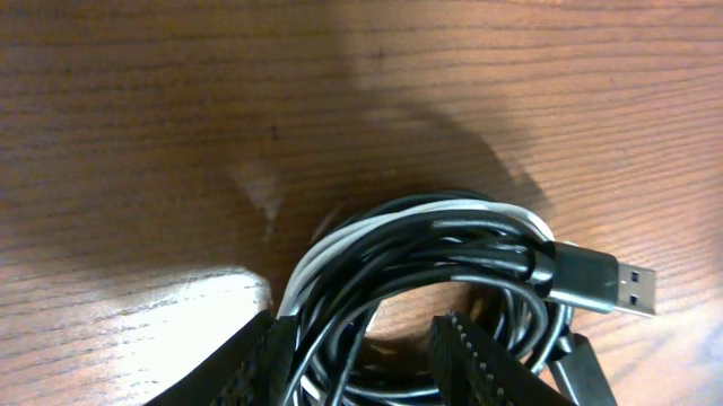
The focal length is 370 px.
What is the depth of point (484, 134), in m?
0.129
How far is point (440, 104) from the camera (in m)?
0.119
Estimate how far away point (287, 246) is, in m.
0.113
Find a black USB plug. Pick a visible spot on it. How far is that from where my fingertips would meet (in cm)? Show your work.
Where the fingertips would meet: at (360, 333), depth ≈ 9.5 cm
Black USB plug: at (595, 283), depth ≈ 10.7 cm
Ahead = object depth - fingertip depth = 10.7 - 9.5 = 1.2 cm
Right of the fingertips ≈ 6.9 cm
Down from the fingertips ≈ -1.0 cm
Distance = √(ahead² + right² + down²) = √(1.2² + 6.9² + (-1.0)²) = 7.1 cm
